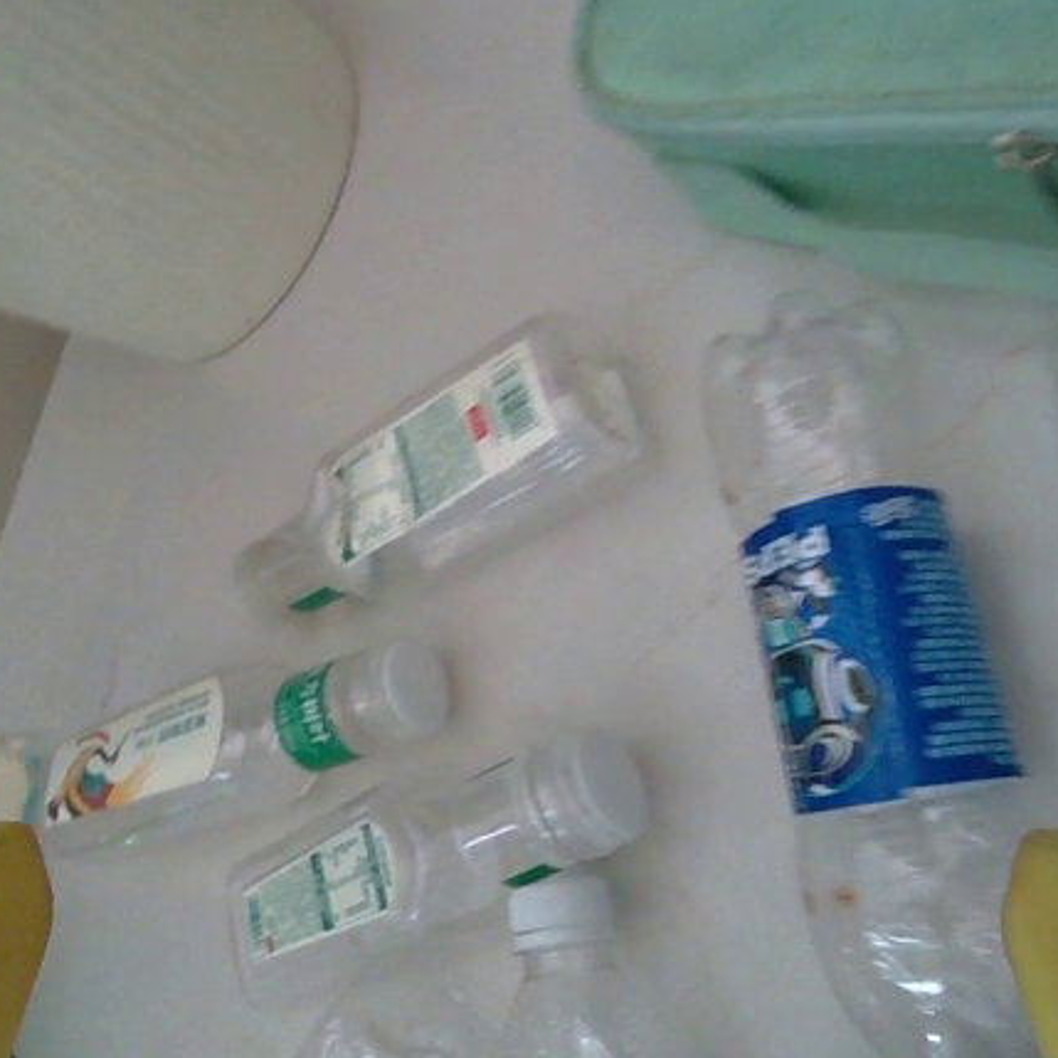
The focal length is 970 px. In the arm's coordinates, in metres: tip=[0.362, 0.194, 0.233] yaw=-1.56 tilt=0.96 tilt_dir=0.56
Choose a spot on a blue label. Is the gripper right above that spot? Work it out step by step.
Blue label: at (881, 686)
Spot straight below the gripper: (960, 853)
Gap right in the image ≈ -0.012 m
Gap up in the image ≈ 0.039 m
Image right, in the arm's axes = (cos(yaw), sin(yaw)) = (cos(-1.56), sin(-1.56)) = (0.011, -1.000)
Image up, in the arm's axes = (-sin(yaw), cos(yaw)) = (1.000, 0.011)
Move = gap right * image right + gap up * image up = -0.012 * (0.011, -1.000) + 0.039 * (1.000, 0.011) = (0.039, 0.012) m
Goal = tip + move = (0.362, 0.194) + (0.039, 0.012) = (0.401, 0.206) m
Distance to move = sqrt(0.039^2 + 0.012^2) = 0.041 m
Lined up (within 0.02 m)? 0.041 >= 0.02, so no
